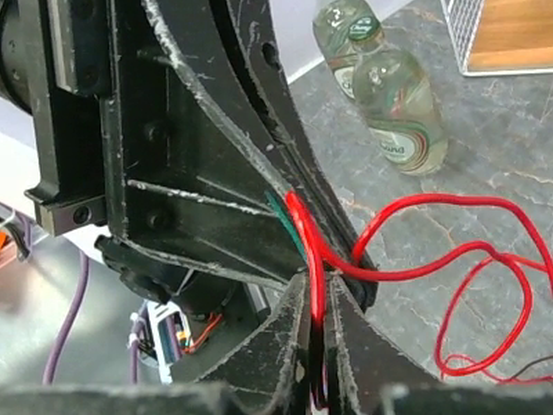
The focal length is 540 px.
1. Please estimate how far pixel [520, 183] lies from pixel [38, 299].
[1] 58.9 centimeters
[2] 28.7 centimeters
[1]
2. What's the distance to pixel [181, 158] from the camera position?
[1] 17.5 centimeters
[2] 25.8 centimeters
[1]
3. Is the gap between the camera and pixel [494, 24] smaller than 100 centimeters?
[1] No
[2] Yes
[2]
